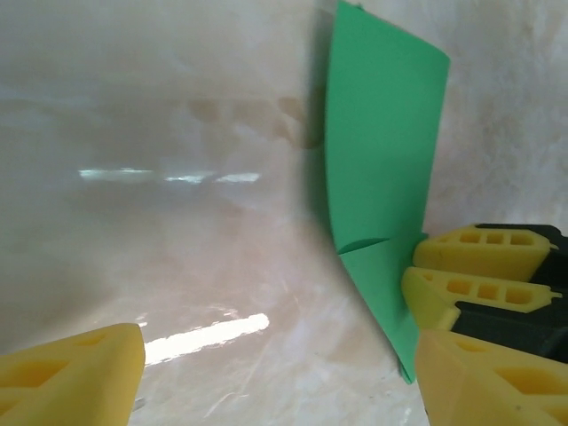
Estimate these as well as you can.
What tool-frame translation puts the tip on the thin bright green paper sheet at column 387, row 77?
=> Right by 0.05 meters / up by 0.06 meters / forward by 0.10 meters
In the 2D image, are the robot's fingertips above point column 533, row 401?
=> Yes
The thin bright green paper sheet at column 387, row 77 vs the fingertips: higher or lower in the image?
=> Higher
